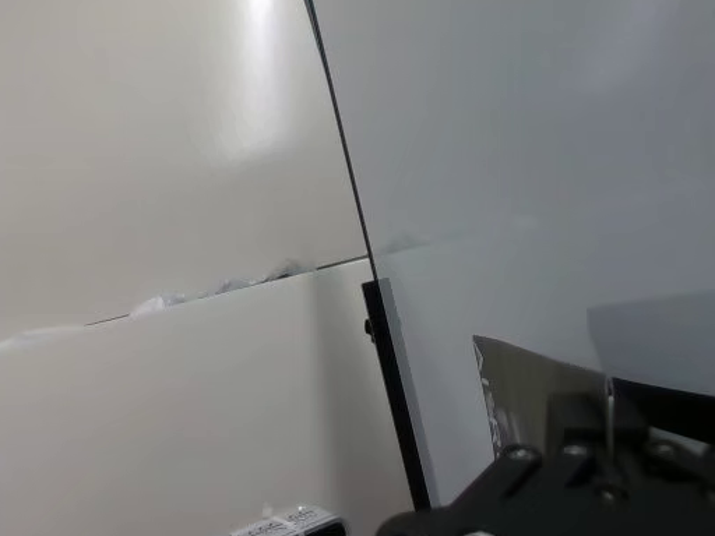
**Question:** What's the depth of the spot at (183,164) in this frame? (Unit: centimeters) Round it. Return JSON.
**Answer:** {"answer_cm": 125}

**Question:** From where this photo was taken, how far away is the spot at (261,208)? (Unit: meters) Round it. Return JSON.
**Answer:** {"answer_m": 1.23}

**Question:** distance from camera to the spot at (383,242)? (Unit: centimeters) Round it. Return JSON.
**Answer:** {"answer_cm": 81}

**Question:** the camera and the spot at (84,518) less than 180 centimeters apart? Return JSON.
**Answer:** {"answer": true}

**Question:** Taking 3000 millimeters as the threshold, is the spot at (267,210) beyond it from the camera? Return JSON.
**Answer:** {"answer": false}

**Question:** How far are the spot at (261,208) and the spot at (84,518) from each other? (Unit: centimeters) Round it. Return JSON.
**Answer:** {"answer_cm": 47}

